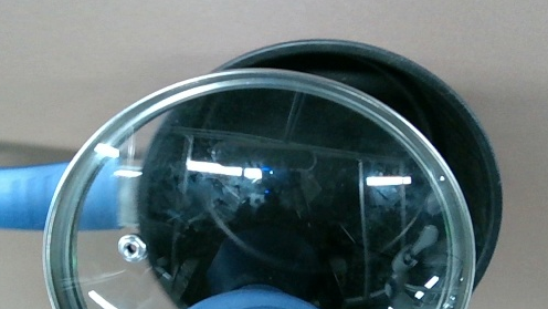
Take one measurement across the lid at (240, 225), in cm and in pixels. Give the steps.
Actual size ≈ 16.3 cm
Endpoints: (48, 221), (472, 230)
Size in the image = √((472 − 48)² + (230 − 221)²) = 424 px
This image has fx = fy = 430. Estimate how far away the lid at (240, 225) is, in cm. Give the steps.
Distance = focal length × actual size / size in the image = 430 × 16.3 / 424 = 16.5 cm
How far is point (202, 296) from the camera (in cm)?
17.7
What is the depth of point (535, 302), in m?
0.32
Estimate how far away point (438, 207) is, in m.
0.17
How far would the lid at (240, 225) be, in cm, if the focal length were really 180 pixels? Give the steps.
Distance = focal length × actual size / size in the image = 180 × 16.3 / 424 = 6.9 cm
